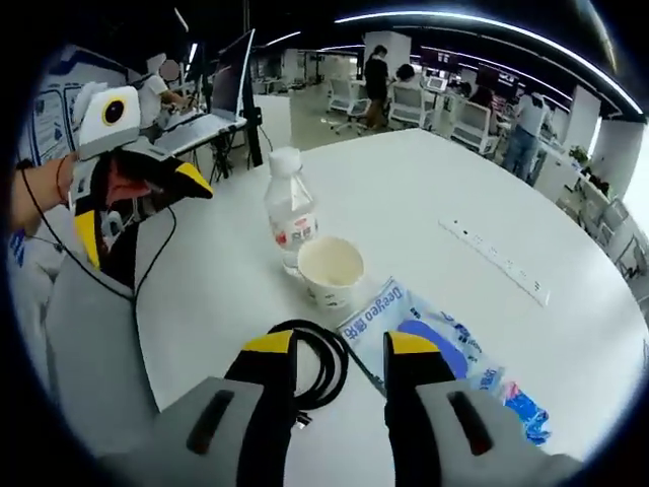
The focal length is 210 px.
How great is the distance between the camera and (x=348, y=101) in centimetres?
267.8

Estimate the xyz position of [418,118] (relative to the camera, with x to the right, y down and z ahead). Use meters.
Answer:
(1.050, -1.521, 2.305)

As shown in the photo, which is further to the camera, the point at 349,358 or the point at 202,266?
the point at 202,266

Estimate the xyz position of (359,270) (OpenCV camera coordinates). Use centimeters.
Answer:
(2.4, 3.6, 22.4)

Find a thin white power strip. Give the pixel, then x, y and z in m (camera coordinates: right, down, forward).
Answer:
(495, 262), at (0.302, 0.049, 0.323)

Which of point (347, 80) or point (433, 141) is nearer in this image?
point (433, 141)

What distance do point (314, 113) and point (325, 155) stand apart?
402.5 centimetres

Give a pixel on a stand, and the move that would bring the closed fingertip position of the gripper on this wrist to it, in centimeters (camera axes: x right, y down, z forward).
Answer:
(254,134), offset (-28.3, -39.1, 48.2)

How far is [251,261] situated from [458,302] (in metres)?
0.329

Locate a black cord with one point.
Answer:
(152,259)

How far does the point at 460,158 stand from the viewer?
2.216 ft

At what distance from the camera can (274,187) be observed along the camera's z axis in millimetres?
216

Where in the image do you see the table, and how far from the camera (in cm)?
(406,193), 47.3 cm

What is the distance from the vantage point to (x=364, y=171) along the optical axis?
1.781 feet

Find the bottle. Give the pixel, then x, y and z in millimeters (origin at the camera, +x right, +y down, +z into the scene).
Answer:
(288, 221), at (-52, -16, 229)

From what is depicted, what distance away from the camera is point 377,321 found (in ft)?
0.813

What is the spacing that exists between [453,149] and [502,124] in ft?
7.852

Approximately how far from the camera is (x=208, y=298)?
0.270 m

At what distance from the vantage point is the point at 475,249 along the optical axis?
0.348 m

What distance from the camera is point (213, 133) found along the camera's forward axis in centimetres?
39.9

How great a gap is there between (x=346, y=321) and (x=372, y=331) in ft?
0.116

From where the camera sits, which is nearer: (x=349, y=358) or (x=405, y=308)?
(x=349, y=358)
